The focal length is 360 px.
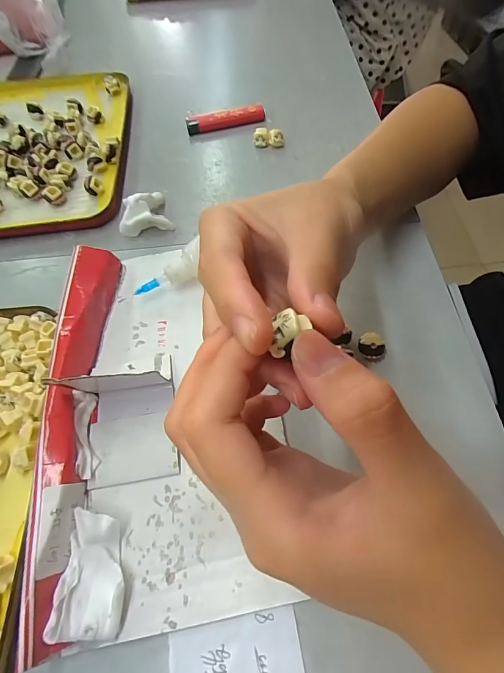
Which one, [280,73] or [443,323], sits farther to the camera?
[280,73]

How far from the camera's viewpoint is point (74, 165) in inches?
13.58

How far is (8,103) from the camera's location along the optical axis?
1.297 feet

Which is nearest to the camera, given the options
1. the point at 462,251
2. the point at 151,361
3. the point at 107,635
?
the point at 107,635

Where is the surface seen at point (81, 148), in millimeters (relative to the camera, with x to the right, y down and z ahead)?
(-166, -183, 351)

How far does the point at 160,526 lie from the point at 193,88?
27.98 inches

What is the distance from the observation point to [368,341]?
0.23 meters

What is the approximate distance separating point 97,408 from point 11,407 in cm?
5.2

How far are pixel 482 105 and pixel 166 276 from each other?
0.872 feet

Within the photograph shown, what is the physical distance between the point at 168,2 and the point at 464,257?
1041mm

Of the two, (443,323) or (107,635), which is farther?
(443,323)

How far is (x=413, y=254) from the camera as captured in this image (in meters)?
0.27

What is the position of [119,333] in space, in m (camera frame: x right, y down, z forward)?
(-0.093, -0.002, 0.255)

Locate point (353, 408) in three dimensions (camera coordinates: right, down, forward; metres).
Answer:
(0.025, 0.018, 0.089)

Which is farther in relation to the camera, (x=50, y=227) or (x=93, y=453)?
(x=50, y=227)

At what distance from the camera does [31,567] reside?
0.17m

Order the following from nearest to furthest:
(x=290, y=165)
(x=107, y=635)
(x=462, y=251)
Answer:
(x=107, y=635)
(x=290, y=165)
(x=462, y=251)

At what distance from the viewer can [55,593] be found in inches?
6.68

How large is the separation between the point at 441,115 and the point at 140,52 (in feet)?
1.66

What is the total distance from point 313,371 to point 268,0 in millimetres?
697

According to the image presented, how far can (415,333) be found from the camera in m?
0.24

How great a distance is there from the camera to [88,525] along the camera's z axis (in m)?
0.18

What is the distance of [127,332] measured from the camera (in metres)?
0.25
